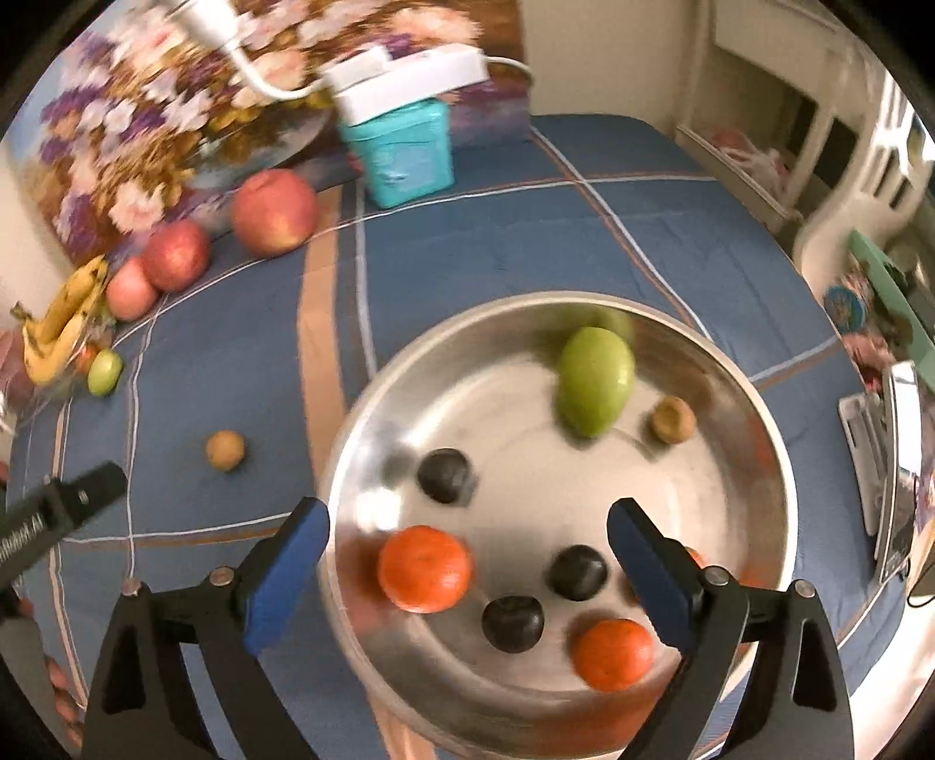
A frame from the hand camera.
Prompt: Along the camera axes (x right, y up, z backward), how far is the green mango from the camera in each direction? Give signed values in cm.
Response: (6.0, 0.9, -15.8)

